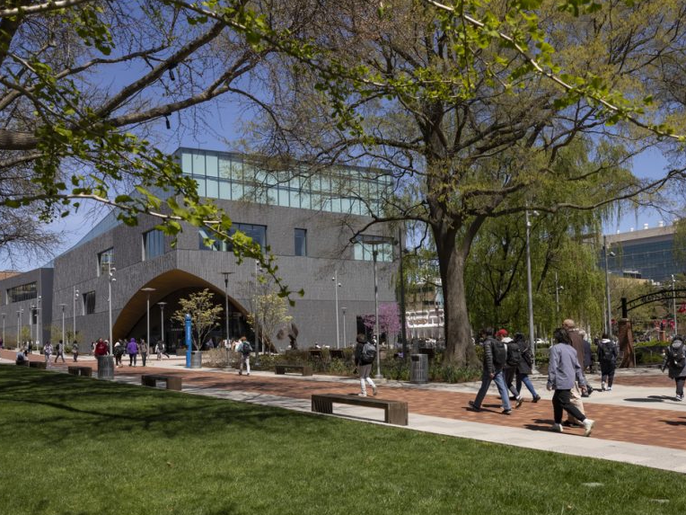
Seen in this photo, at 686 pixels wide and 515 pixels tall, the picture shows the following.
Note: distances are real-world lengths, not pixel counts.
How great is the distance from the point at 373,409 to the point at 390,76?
7.80 meters

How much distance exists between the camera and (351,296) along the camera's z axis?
6496cm

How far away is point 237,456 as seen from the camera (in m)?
8.96

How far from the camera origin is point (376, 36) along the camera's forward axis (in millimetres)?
10522

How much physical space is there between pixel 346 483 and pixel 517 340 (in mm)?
8942

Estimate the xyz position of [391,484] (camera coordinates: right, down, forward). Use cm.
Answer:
(51, 234, 733)

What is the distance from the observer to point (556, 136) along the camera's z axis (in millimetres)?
23464

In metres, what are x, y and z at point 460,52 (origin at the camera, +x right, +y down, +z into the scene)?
(1.10, -1.92, 6.68)

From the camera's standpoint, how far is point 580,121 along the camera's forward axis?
18.8m

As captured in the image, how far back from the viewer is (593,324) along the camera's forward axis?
121ft

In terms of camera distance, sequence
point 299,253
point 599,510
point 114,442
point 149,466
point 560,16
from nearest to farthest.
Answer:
point 599,510, point 149,466, point 114,442, point 560,16, point 299,253

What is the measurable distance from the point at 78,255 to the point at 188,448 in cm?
7436

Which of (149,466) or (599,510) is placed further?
(149,466)

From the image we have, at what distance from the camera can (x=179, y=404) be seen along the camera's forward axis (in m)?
15.3

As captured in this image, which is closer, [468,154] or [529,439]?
[529,439]

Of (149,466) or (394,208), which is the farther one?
(394,208)

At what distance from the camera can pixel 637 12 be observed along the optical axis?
19389 mm

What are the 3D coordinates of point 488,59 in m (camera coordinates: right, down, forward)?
(3.70, -5.04, 18.08)

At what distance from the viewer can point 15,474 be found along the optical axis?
27.0 ft

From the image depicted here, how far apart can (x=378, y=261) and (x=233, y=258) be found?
45.7 feet

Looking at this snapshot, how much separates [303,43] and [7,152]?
1295 cm

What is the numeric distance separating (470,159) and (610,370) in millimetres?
7056

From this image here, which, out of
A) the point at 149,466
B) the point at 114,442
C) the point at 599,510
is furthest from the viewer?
the point at 114,442
